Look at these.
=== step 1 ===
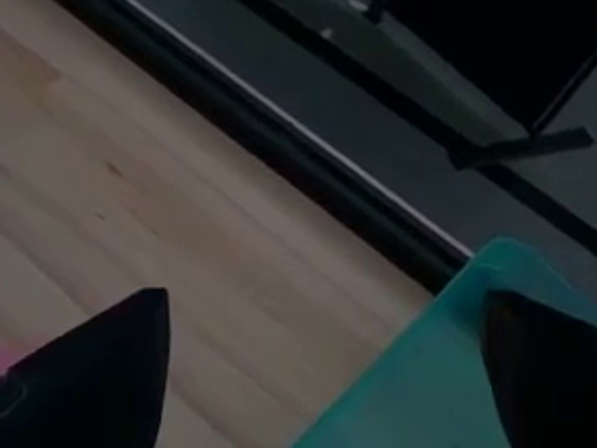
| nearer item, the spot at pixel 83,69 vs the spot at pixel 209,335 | spot at pixel 209,335 |
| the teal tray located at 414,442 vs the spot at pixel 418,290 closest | teal tray located at 414,442 |
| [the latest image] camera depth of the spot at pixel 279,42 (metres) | 1.706 |
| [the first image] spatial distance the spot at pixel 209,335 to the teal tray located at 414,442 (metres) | 0.106 |
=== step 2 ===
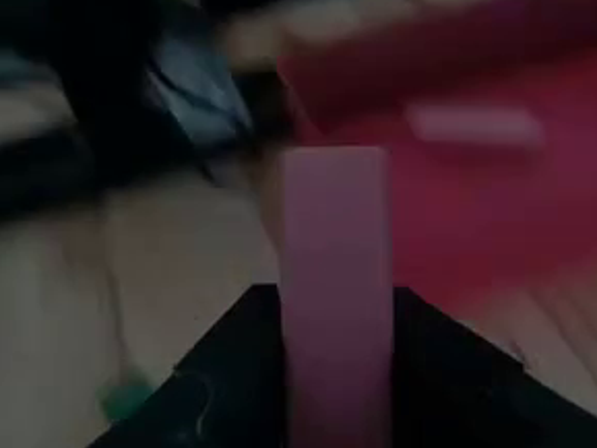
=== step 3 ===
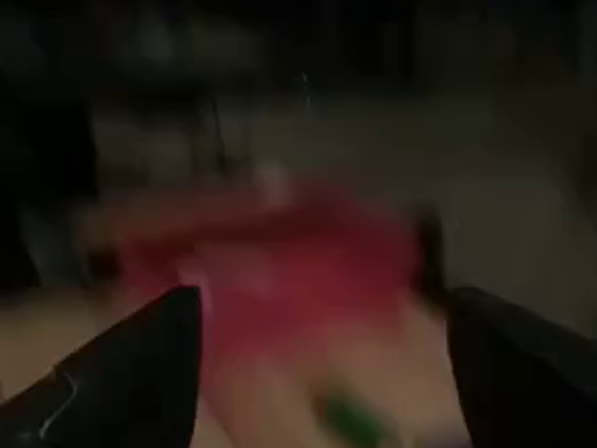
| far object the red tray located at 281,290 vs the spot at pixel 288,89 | spot at pixel 288,89 |
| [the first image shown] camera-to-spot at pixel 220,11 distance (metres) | 1.704 |
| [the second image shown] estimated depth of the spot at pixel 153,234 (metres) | 0.403 |
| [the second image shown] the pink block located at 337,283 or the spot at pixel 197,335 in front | pink block located at 337,283 |
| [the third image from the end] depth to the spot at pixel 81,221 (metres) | 0.327 |
